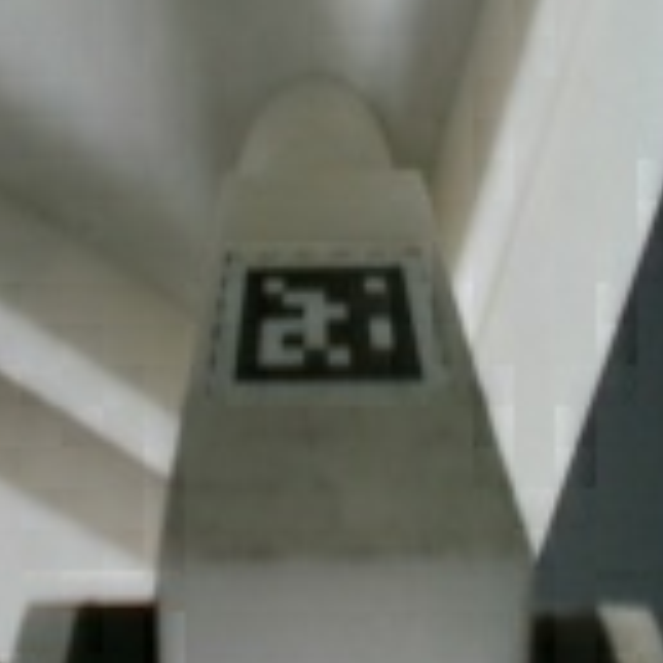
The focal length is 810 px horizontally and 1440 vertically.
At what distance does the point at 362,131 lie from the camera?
0.15 metres

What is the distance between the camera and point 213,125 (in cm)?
15.7

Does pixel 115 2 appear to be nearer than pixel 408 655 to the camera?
No

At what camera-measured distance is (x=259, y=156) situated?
0.15m

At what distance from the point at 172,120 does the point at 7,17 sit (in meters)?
0.03

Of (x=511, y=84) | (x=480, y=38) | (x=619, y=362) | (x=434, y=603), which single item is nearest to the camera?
(x=434, y=603)

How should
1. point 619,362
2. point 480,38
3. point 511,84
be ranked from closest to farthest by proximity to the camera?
1. point 511,84
2. point 480,38
3. point 619,362

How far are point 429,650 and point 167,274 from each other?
0.11 m

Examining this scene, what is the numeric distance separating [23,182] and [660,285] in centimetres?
13.1

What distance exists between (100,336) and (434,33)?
0.07 metres

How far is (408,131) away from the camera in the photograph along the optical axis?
0.16 meters

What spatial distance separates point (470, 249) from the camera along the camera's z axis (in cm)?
13.8

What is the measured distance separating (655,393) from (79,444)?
0.12 metres

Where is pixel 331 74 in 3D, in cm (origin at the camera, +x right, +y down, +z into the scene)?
(0.0, -2.8, 15.6)

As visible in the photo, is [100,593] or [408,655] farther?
[100,593]

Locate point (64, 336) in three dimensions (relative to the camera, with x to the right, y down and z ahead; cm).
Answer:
(-4.7, 0.1, 14.0)

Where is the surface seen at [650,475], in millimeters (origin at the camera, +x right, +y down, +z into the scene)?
(69, 17, 185)

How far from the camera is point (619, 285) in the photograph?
141 millimetres

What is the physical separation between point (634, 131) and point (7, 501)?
111mm

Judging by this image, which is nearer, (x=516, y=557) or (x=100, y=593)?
(x=516, y=557)

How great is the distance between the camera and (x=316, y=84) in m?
0.15

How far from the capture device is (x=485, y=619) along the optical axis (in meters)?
0.07

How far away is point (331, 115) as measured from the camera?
14.9 cm
